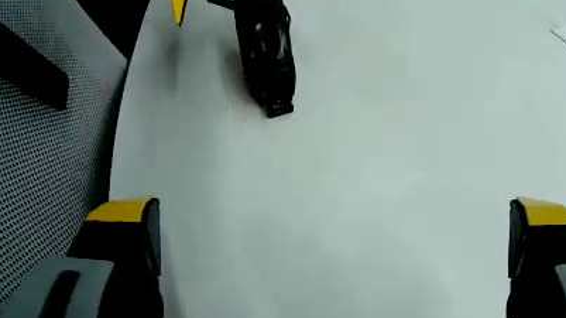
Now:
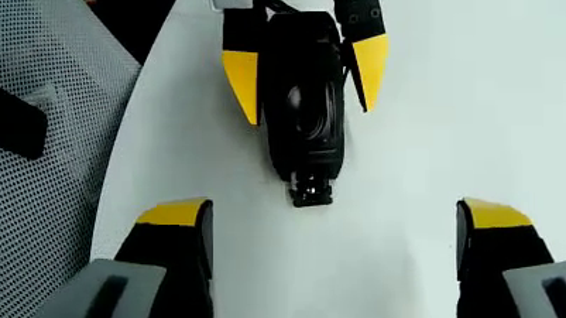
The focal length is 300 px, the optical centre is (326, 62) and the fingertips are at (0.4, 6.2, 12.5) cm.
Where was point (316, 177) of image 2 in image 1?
[280, 90]
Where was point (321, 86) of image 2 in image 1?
[275, 25]
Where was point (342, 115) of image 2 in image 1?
[290, 52]
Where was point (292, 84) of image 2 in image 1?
[257, 22]
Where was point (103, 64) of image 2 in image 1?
[101, 53]
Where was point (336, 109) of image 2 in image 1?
[286, 44]
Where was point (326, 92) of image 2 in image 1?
[278, 30]
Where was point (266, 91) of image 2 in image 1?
[238, 34]
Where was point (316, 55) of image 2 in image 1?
[270, 6]
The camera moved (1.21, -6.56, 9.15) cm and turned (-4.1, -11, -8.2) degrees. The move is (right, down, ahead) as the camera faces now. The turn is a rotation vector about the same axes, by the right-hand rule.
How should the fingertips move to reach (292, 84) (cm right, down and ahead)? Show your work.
Match in image 1: (257, 22)
Lens distortion: small
Without the rotation = (257, 22) rotated by (4.1, 11, 8.2) degrees = (323, -4)
Shift in y = -4 - 84 = -88 px
Pixels from centre = -4 - 62 = -66 px
Depth = (focal length * move down - pixels from centre * move ahead) / shift = (300 * (-6.56) - (-66) * 9.15) / (-88) = (-1968 - (-603.9)) / (-88) = -1364.1 / (-88) = 15.5 cm
Right of the camera = (x - centre x) * depth / focal length = (292 - 326) * 15.5 / 300 = -1.8 cm
Down from the camera = (y - centre y) * depth / focal length = (84 - 62) * 15.5 / 300 = 1.1 cm
Offset = (right, down, depth) - fingertips = (-1.8, 1.1, 15.5) - (0.4, 6.2, 12.5) = (-2.2, -5.1, 3.0) cm
Would the fingertips close on that exact spot? no
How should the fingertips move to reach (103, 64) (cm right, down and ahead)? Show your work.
Match in image 1: (101, 53)
Lens distortion: too large to triangulate
Depth: about 23.1 cm
Right of the camera: about -21.4 cm
Down from the camera: about 0.1 cm
Offset = (right, down, depth) - fingertips = (-21.4, 0.1, 23.1) - (0.4, 6.2, 12.5) = (-21.8, -6.1, 10.6) cm
Would the fingertips close on that exact spot? no
